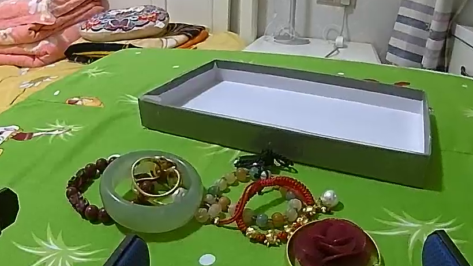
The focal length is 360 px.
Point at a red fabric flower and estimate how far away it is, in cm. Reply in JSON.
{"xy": [337, 248], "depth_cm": 20.6}
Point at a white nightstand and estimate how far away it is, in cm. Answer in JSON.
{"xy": [318, 48], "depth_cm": 139.7}
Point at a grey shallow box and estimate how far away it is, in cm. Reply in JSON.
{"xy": [366, 128], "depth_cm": 38.4}
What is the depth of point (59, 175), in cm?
28.0
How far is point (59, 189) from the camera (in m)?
0.262
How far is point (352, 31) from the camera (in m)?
1.535
